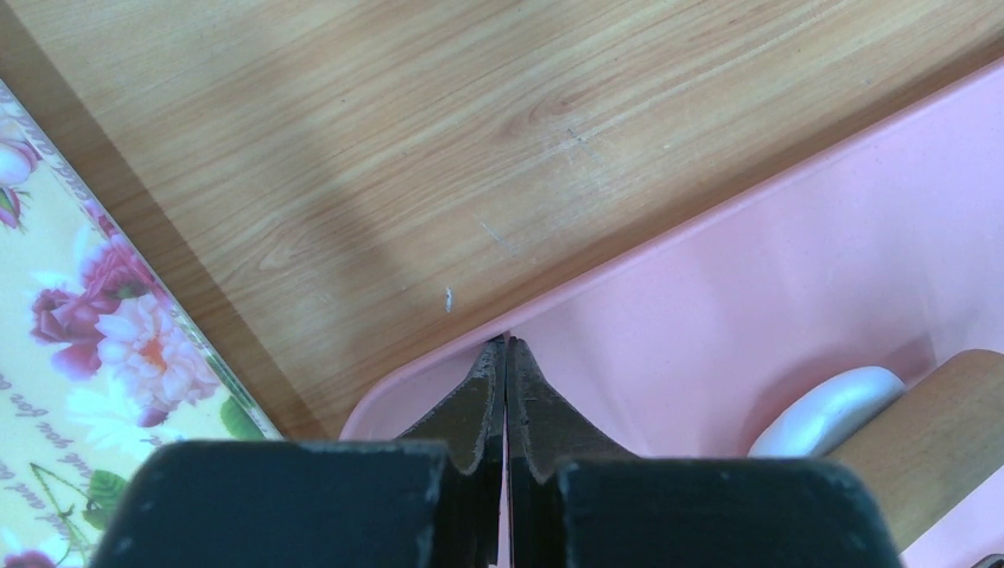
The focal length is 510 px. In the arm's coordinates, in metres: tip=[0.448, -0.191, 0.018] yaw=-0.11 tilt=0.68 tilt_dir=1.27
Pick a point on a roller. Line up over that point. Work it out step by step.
Roller: at (934, 437)
Going straight down, the gripper lands at: (504, 344)
Gap right in the image: about 0.131 m
Gap up in the image: about -0.027 m
Image right, in the arm's axes = (cos(yaw), sin(yaw)) = (cos(-0.11), sin(-0.11)) = (0.994, -0.110)
Image up, in the arm's axes = (-sin(yaw), cos(yaw)) = (0.110, 0.994)
Move = gap right * image right + gap up * image up = 0.131 * (0.994, -0.110) + (-0.027) * (0.110, 0.994) = (0.127, -0.041) m
Target = tip + move = (0.448, -0.191) + (0.127, -0.041) = (0.575, -0.232) m
Length of the move = sqrt(0.127^2 + (-0.041)^2) = 0.133 m
Lined up before the move (within 0.02 m)? 0.133 >= 0.02, so no
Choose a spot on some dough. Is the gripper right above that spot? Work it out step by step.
Dough: at (828, 410)
Going straight down, the gripper lands at: (504, 344)
Gap right in the image: about 0.106 m
Gap up in the image: about -0.023 m
Image right, in the arm's axes = (cos(yaw), sin(yaw)) = (cos(-0.11), sin(-0.11)) = (0.994, -0.110)
Image up, in the arm's axes = (-sin(yaw), cos(yaw)) = (0.110, 0.994)
Move = gap right * image right + gap up * image up = 0.106 * (0.994, -0.110) + (-0.023) * (0.110, 0.994) = (0.103, -0.035) m
Target = tip + move = (0.448, -0.191) + (0.103, -0.035) = (0.551, -0.226) m
Length of the move = sqrt(0.103^2 + (-0.035)^2) = 0.109 m
Lined up (within 0.02 m)? 0.109 >= 0.02, so no
